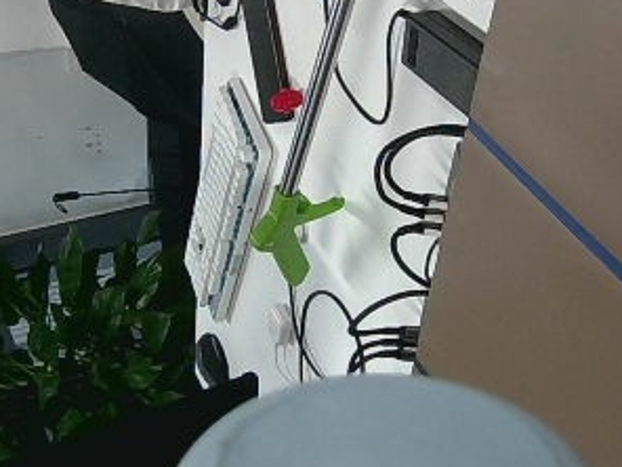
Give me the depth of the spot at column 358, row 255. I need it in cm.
104.8 centimetres.
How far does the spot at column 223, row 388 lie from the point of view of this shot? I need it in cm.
100.8 centimetres.
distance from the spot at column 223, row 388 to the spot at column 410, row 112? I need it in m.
0.349 metres.
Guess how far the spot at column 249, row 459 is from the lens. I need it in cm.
13.3 centimetres.
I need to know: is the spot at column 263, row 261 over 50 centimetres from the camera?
Yes.
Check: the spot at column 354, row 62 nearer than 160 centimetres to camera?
Yes.
